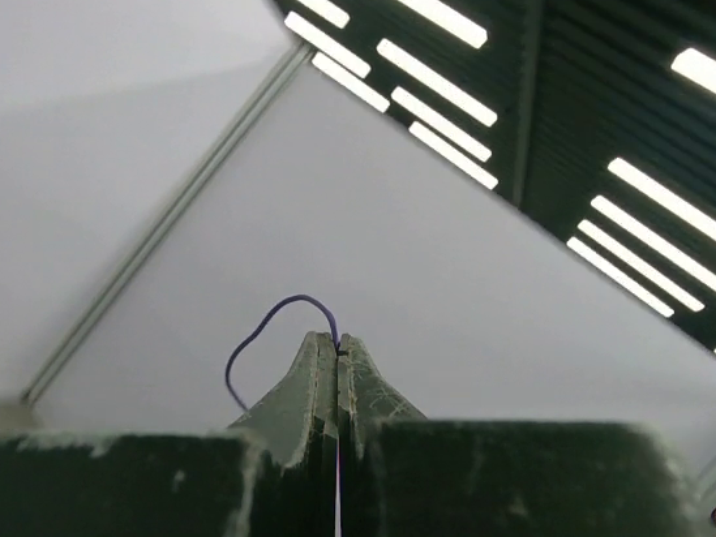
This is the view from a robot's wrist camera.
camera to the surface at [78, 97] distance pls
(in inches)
about 29.6 in
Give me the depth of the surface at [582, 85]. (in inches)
about 89.3 in
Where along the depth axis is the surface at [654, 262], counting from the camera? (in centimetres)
about 320.2 cm
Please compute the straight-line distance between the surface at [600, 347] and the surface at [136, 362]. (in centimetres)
about 86.2 cm
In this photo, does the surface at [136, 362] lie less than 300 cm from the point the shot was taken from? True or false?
true
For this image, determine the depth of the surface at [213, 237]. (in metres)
about 1.016 m
